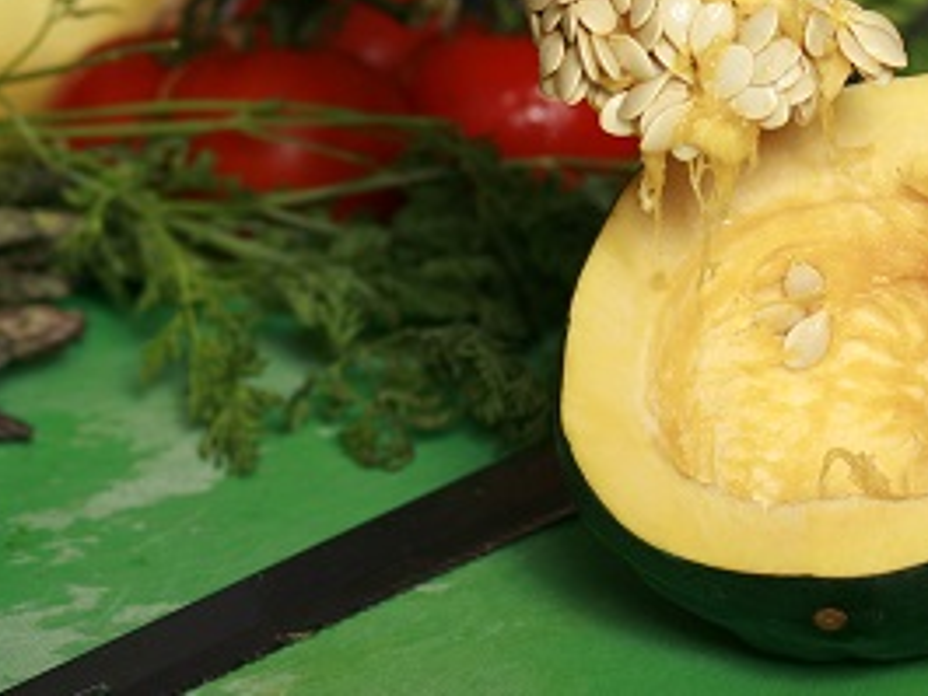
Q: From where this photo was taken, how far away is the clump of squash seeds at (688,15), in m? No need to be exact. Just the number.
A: 1.10
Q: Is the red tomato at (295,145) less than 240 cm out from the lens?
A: yes
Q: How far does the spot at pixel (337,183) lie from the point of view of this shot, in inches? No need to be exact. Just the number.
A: 52
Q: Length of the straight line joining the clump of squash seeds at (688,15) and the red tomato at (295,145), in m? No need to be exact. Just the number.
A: 0.24
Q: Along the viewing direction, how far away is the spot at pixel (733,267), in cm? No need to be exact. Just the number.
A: 115
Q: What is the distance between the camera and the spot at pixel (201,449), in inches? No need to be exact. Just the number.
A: 48
